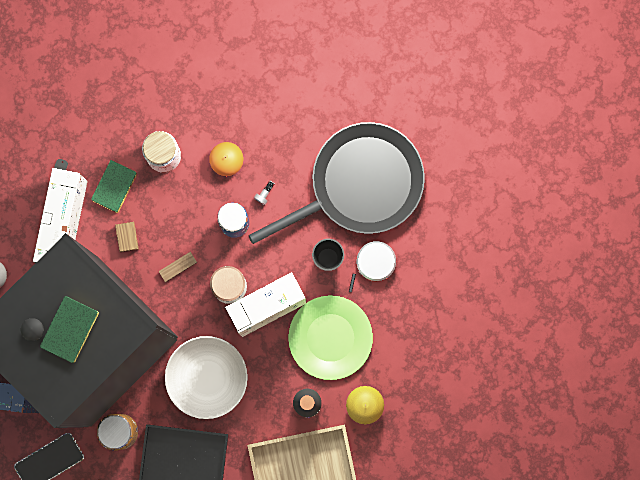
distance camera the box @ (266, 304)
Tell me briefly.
Close to 4.39 metres.
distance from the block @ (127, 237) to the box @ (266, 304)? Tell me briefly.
approx 0.39 metres
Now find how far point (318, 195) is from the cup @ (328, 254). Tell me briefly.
Close to 0.13 metres.
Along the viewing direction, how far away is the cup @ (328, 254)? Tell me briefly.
Close to 4.61 metres.
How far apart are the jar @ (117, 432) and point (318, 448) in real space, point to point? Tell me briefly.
Looks like 0.44 metres.
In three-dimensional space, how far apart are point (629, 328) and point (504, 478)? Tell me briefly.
Around 0.42 metres, point to point.
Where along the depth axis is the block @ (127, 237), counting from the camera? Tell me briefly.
Around 4.59 metres.
